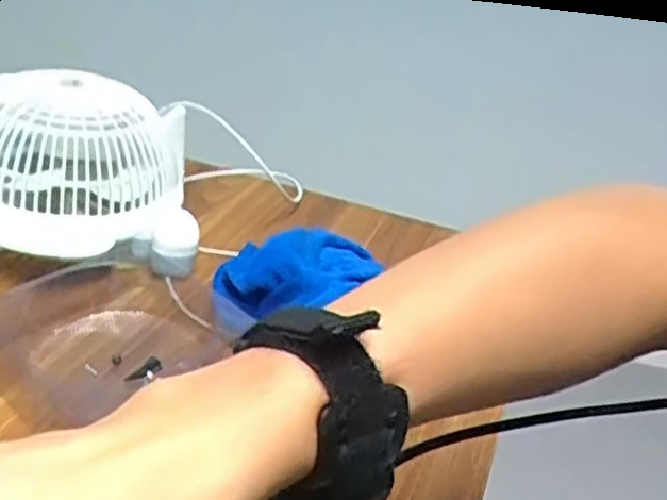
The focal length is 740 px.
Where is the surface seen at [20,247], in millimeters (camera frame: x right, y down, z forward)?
(-276, -2, 637)

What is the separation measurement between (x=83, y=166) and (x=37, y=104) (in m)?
0.07

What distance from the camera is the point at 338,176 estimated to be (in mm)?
777

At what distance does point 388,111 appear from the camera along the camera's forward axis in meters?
0.57

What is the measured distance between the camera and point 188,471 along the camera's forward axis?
202mm

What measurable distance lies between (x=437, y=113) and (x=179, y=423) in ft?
1.16

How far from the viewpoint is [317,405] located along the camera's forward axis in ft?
0.74

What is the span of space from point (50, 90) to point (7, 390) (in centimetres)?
30.2

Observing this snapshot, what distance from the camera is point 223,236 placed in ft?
2.93

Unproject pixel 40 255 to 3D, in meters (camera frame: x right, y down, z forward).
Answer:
(-0.259, 0.005, 0.642)

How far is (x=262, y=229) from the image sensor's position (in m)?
0.88

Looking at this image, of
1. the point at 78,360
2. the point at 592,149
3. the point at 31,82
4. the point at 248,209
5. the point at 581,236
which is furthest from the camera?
the point at 248,209

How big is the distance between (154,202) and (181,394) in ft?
1.66

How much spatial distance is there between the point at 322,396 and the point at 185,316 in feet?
1.45

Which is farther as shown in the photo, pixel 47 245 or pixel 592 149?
pixel 47 245

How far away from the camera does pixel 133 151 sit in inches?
27.76

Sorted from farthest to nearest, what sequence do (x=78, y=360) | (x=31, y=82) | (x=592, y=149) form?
(x=31, y=82)
(x=78, y=360)
(x=592, y=149)

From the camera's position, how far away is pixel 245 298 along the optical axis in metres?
0.59

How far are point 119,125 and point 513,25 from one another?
1.614 ft

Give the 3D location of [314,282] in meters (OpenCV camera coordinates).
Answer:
(-0.015, 0.026, 0.584)

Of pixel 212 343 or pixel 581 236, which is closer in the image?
pixel 581 236

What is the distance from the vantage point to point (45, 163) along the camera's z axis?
654mm
